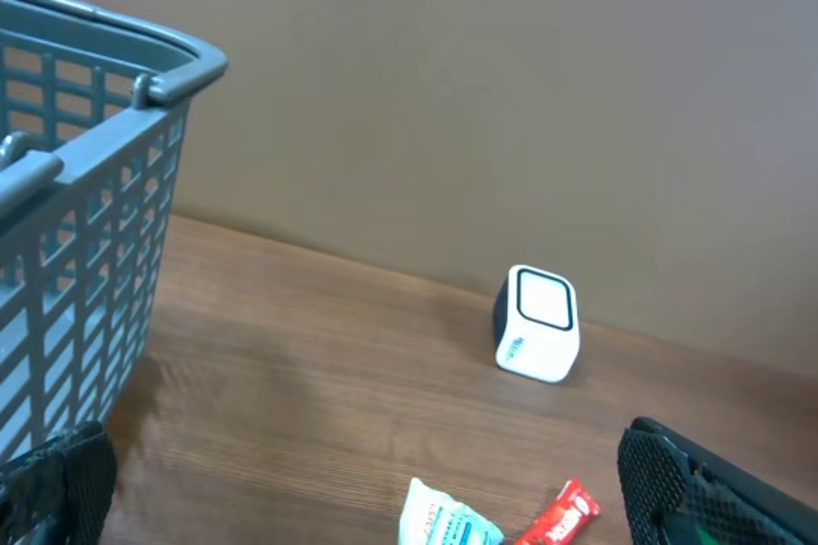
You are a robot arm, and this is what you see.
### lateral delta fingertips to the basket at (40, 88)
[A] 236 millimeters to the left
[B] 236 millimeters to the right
A

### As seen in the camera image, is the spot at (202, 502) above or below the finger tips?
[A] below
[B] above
A

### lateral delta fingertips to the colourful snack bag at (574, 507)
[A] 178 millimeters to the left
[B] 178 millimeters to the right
B

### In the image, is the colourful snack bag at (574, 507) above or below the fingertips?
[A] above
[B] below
B

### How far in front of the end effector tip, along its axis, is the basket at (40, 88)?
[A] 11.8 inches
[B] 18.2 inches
A

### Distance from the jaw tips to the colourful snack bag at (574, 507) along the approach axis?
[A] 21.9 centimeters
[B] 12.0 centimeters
A

